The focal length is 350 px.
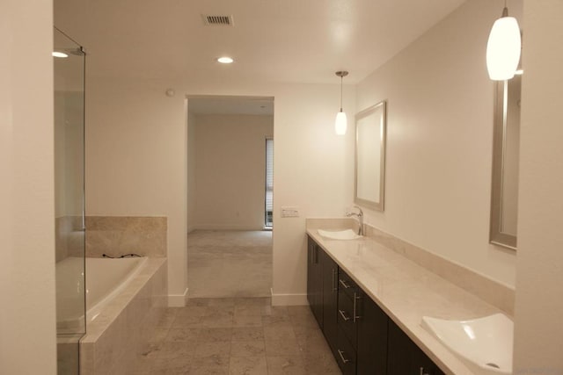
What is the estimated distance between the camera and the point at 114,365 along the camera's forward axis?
2.18m

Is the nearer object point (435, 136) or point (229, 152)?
point (435, 136)

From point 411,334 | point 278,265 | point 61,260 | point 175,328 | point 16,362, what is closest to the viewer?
point 16,362

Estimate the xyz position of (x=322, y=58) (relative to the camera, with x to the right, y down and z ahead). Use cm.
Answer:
(36, -113, 306)

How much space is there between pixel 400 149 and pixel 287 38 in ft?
4.12

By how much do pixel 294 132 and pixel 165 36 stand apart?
1.69 metres

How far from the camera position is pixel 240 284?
4.60 metres

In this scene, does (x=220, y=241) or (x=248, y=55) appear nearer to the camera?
(x=248, y=55)

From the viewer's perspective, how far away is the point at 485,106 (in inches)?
72.5

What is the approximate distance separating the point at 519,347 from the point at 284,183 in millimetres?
3187

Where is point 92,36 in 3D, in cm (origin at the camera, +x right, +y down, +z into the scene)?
(-143, -115, 264)

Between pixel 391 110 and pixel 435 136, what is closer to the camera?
pixel 435 136

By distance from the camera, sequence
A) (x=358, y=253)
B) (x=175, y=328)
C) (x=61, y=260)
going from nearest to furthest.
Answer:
(x=61, y=260) → (x=358, y=253) → (x=175, y=328)

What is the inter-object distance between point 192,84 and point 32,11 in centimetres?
285

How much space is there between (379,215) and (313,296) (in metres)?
1.07

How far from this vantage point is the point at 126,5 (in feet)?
7.04

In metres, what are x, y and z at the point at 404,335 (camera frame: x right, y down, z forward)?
(0.52, 0.63, 1.48)

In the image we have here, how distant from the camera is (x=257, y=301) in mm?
4043

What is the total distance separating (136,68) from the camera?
3432 millimetres

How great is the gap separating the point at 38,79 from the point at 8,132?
19 cm

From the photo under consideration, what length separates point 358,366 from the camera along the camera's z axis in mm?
2094

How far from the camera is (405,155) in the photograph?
2.75m

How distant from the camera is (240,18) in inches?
91.0
